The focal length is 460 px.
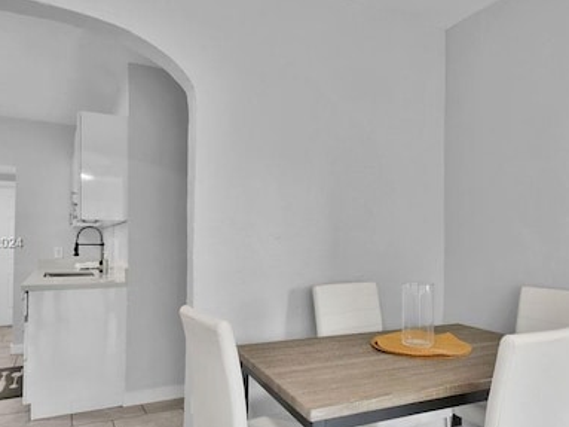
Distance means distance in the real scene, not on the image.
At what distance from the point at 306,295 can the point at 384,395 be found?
1.11m

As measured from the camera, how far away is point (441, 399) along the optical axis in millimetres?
1370

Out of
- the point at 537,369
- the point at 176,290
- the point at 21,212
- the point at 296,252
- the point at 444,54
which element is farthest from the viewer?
the point at 21,212

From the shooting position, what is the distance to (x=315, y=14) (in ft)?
8.30

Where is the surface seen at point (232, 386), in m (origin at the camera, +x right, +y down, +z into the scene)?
(-0.15, 0.50, 1.31)

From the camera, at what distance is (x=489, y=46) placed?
8.55 feet

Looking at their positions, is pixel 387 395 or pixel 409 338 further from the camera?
pixel 409 338

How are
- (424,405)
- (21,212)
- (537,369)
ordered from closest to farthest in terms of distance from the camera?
(537,369)
(424,405)
(21,212)

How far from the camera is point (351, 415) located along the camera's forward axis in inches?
48.9

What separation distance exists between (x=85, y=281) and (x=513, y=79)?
3.03 m

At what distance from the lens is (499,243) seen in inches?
97.2

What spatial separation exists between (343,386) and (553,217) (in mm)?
1492

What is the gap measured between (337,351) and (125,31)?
1.63 meters

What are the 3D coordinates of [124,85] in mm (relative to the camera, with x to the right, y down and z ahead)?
(-1303, -1031, 3889)

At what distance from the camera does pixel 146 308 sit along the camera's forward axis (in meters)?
3.38

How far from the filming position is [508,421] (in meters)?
1.12

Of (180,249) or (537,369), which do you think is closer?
(537,369)

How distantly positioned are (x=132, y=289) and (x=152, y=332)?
35 centimetres

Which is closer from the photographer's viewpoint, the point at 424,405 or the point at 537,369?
the point at 537,369

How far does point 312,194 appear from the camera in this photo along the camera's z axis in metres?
2.44

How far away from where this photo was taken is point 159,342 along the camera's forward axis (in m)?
3.40

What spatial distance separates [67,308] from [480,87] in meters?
2.99

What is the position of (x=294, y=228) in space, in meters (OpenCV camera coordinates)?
(0.06, 0.08, 2.38)
